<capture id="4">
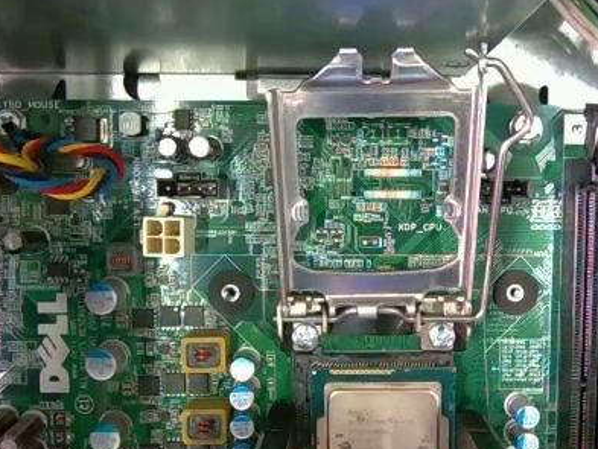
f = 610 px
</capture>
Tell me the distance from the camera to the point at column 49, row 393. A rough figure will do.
163 millimeters
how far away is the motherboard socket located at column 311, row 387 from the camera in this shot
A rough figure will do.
155 millimeters
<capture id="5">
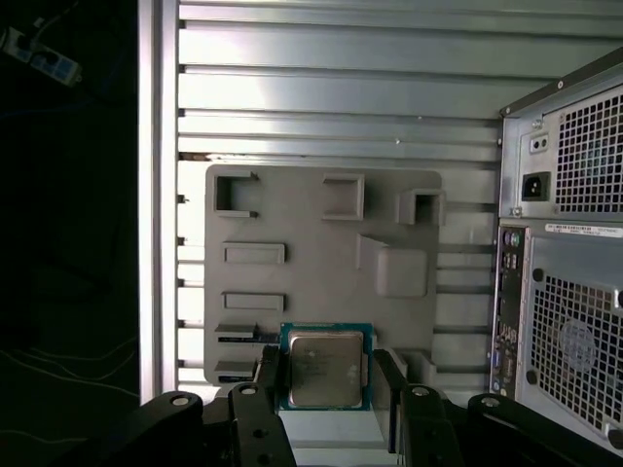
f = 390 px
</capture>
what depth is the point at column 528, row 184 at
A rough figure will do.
332 millimeters
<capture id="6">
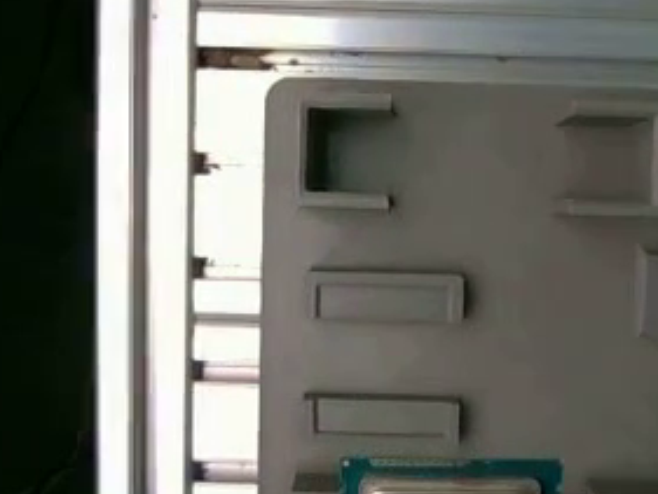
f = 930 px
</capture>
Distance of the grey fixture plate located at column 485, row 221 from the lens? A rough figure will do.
343 millimeters
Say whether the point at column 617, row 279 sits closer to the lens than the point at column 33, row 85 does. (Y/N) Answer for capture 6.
Y
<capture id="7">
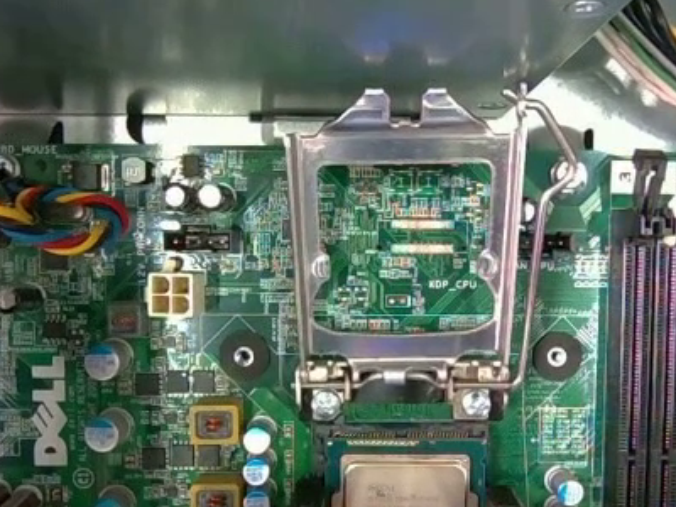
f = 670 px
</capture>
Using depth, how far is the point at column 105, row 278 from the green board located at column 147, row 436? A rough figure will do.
39 millimeters
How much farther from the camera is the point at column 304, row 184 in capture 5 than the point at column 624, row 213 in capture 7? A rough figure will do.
198 millimeters
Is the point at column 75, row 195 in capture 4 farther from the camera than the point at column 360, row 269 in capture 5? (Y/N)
N
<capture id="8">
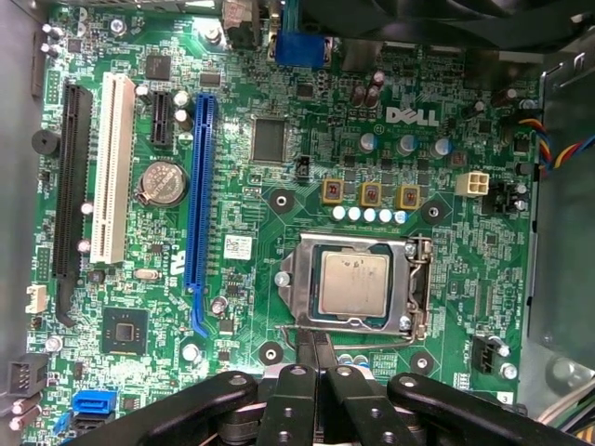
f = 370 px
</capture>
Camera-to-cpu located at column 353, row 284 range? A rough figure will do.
176 millimeters
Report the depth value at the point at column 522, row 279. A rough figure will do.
184 millimeters
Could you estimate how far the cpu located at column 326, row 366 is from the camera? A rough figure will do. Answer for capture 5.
155 millimeters
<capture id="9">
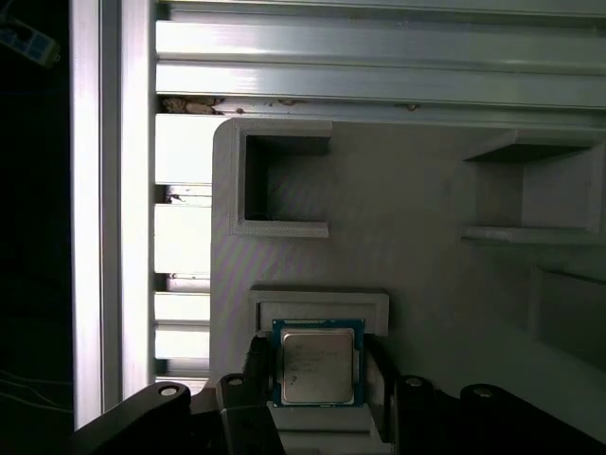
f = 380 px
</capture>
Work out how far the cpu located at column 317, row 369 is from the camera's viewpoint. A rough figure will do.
151 millimeters
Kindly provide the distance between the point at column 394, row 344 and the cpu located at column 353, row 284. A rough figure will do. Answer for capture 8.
37 millimeters
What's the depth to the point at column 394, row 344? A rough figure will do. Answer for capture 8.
181 millimeters
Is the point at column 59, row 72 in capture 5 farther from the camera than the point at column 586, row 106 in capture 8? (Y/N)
Y
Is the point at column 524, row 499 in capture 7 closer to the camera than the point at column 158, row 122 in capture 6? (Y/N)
Y
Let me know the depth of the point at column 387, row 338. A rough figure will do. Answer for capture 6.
347 millimeters
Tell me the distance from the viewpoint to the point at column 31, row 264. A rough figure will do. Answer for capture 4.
162 millimeters
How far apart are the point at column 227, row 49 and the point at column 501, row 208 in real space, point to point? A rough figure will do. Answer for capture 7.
65 millimeters
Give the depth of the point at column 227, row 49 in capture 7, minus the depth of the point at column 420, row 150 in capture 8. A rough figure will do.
-69 millimeters
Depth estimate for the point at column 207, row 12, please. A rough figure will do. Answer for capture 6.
355 millimeters
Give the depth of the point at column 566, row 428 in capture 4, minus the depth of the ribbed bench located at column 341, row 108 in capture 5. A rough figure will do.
-202 millimeters
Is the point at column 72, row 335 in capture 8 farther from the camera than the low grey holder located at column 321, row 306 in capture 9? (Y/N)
Y
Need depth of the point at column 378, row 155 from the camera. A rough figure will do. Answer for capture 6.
346 millimeters
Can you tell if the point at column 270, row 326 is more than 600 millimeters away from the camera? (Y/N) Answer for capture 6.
N
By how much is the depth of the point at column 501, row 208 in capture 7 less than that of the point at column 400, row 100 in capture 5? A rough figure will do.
214 millimeters
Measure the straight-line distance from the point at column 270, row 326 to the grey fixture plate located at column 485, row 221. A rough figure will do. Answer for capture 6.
90 millimeters
